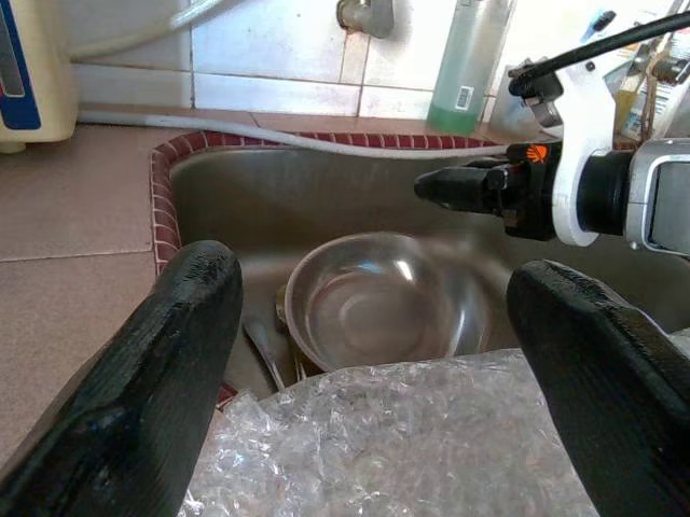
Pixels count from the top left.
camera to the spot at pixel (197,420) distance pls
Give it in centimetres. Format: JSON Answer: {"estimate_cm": 7.4}
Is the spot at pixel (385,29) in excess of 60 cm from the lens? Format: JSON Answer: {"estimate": false}
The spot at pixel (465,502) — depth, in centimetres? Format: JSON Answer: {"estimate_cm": 12.3}
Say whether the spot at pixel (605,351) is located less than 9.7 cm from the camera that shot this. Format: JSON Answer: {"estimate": true}
